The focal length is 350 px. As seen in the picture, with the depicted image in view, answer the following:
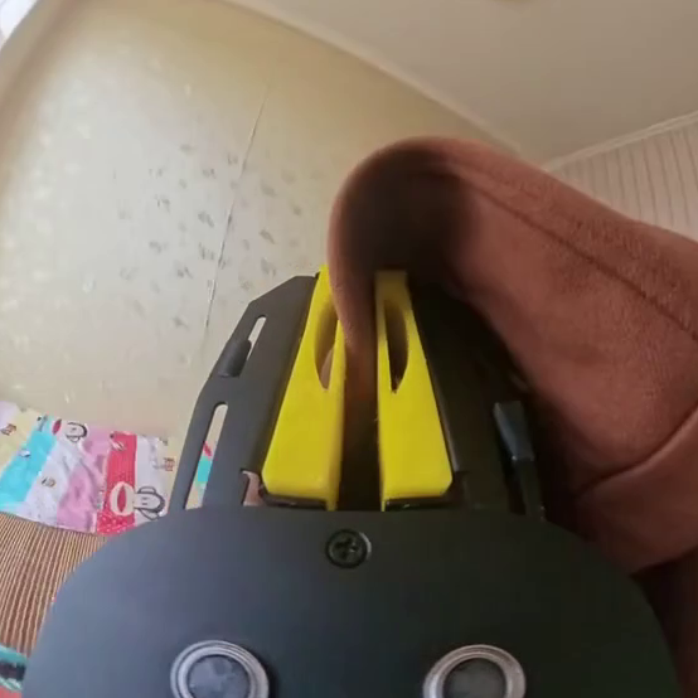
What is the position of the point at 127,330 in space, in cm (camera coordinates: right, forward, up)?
(-98.8, 143.0, 4.1)

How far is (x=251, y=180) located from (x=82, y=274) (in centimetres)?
94.8

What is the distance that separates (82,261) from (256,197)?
0.911 m

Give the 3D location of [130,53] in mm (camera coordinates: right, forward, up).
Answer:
(-1186, 1204, 1441)

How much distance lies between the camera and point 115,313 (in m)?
1.393

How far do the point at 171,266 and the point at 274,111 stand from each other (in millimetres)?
1040

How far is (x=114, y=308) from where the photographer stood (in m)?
1.388

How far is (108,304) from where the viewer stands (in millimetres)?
1374

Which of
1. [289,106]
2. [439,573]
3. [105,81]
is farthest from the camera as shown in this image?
[289,106]

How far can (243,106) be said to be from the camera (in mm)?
1578

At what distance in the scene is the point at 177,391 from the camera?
5.131 ft

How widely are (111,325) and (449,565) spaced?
1.712 m

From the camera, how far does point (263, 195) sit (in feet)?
5.573

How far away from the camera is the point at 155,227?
1442 mm

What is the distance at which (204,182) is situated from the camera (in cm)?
153.4

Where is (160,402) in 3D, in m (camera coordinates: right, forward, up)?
(-0.859, 1.525, -0.274)

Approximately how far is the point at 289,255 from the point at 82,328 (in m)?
1.073

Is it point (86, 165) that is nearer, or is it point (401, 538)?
point (401, 538)

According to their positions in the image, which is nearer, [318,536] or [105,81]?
[318,536]

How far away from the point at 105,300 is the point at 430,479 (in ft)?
5.604

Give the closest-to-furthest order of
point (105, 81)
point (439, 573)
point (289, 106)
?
point (439, 573)
point (105, 81)
point (289, 106)

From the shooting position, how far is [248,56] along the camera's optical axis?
1538 millimetres
